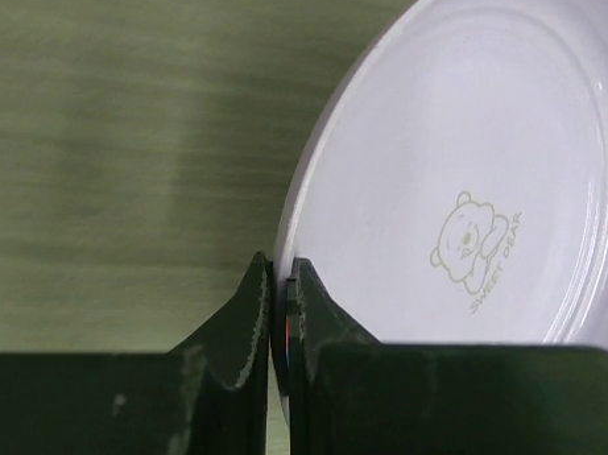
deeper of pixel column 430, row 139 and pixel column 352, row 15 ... Pixel column 352, row 15
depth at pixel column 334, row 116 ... 12.7 cm
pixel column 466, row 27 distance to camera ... 15.6 cm
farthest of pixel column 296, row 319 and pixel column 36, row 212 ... Pixel column 36, row 212
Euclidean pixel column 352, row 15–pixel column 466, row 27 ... 12.2 cm
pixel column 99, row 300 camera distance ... 22.0 cm
